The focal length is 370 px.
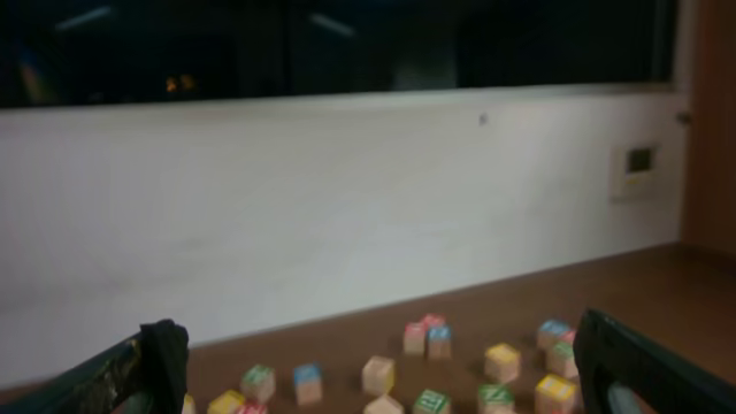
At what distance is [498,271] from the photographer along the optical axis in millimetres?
784

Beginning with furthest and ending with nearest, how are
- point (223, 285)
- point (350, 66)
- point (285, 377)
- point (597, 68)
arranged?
point (597, 68) > point (350, 66) > point (223, 285) > point (285, 377)

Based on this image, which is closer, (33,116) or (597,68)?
(33,116)

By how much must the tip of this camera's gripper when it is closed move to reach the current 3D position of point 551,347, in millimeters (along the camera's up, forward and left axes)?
(-154, 401, -246)

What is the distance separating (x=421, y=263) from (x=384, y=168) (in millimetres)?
200

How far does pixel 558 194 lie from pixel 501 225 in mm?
153

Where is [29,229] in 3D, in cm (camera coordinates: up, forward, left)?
(-3.0, 51.4, 47.2)

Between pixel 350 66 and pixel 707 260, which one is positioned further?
pixel 707 260

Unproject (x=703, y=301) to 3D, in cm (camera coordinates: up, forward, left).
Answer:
(-16.4, 64.2, -58.1)

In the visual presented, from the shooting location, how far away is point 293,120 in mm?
603

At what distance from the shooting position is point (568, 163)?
796 mm

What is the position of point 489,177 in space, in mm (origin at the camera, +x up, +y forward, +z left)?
(59, 737, -238)

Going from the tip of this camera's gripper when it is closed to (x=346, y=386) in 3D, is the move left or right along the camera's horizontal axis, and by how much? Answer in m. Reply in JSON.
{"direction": "left", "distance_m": 0.028}

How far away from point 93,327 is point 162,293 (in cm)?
10.6

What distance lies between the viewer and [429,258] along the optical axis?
0.72 m

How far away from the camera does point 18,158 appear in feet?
1.64

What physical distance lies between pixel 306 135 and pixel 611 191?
0.70m

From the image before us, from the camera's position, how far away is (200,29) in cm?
57.6

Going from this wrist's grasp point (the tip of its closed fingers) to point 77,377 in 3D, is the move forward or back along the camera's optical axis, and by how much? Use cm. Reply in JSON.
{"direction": "back", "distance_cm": 3.2}

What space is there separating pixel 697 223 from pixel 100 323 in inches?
49.62

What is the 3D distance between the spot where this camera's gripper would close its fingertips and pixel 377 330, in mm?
557

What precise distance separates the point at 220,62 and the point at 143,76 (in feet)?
0.38

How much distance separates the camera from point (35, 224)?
20.31 inches

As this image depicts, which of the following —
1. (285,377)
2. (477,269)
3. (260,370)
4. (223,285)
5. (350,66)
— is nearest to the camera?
(260,370)

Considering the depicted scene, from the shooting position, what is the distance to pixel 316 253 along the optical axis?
0.65 m

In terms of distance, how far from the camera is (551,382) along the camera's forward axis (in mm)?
425
